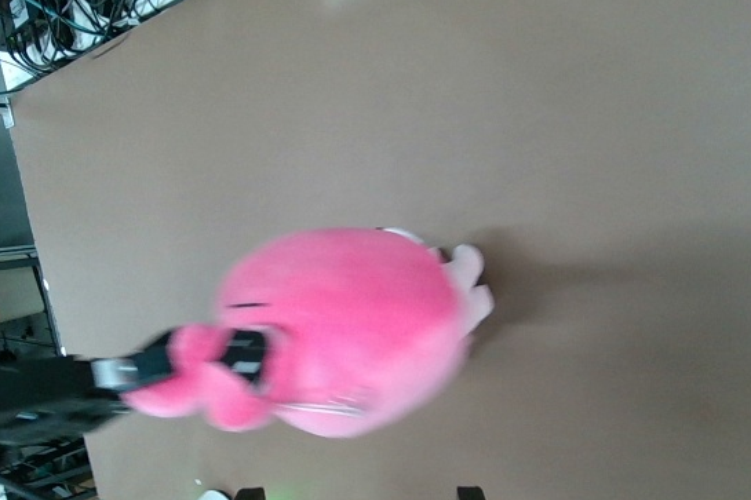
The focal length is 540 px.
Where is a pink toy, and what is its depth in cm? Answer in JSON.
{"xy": [365, 317], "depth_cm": 31.4}
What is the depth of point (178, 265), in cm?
107.8
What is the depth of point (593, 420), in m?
0.633
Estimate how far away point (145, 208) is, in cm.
110.7
